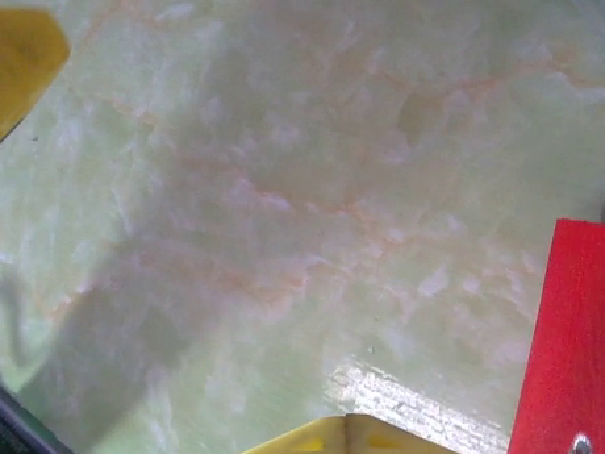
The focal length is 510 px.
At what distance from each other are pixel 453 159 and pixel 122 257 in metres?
0.198

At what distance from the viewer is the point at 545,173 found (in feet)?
0.566

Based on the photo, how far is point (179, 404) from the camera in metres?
0.272

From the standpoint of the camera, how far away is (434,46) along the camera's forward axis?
197 millimetres

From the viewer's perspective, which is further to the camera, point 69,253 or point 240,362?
point 69,253

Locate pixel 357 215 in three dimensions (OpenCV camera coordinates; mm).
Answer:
(23, -5, 214)

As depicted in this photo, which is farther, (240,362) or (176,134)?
(176,134)

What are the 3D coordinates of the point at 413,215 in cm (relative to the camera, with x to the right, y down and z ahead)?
(4.4, -0.5, 20.0)

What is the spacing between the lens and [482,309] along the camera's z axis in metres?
0.183

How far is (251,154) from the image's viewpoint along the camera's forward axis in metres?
0.248

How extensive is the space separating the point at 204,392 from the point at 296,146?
13.3 cm

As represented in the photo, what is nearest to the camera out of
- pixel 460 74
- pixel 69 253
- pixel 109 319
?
pixel 460 74

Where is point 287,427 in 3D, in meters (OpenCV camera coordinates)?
(-0.007, 0.092, 0.232)

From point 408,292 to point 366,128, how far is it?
2.75 inches

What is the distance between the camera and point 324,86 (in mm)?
225

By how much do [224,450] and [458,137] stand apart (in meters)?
0.186

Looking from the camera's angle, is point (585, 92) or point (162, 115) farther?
point (162, 115)

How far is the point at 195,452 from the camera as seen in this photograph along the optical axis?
0.871 feet

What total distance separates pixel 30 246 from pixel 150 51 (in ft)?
0.535

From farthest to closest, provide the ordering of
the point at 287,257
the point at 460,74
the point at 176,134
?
the point at 176,134, the point at 287,257, the point at 460,74

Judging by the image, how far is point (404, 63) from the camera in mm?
204

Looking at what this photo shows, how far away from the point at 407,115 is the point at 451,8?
43mm

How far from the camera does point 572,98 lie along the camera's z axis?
0.168 meters
